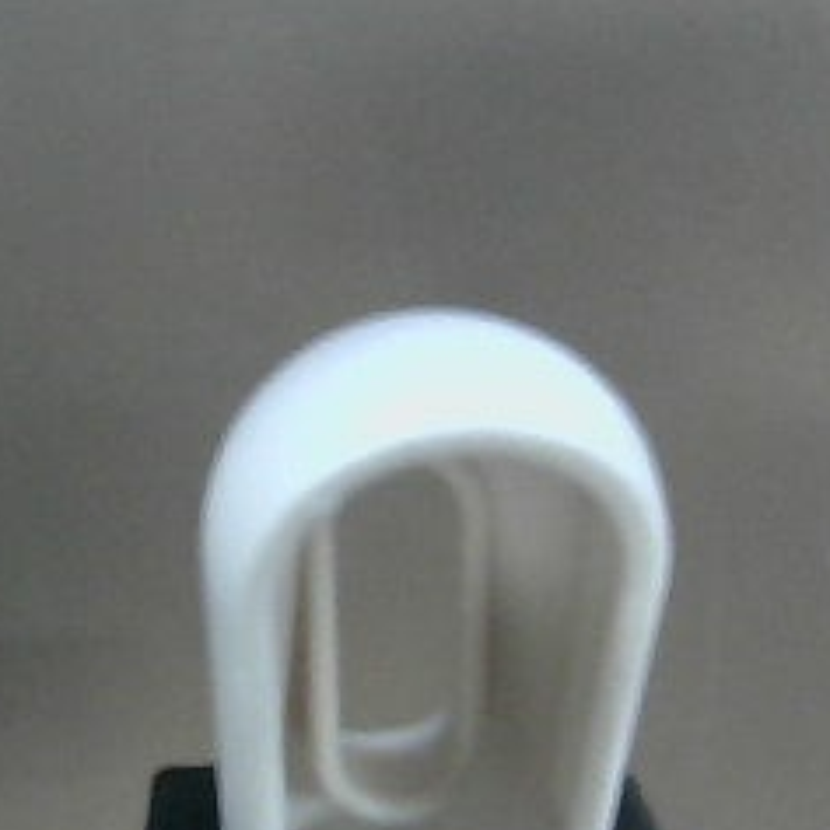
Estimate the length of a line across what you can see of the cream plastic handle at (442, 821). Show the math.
Physical size ≈ 3.2 cm
Opposite edges: (225, 821), (611, 821)
Apparent size = 611 − 225 = 386 px
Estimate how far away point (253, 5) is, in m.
0.195
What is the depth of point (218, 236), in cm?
20.3
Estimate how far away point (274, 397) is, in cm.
11.7
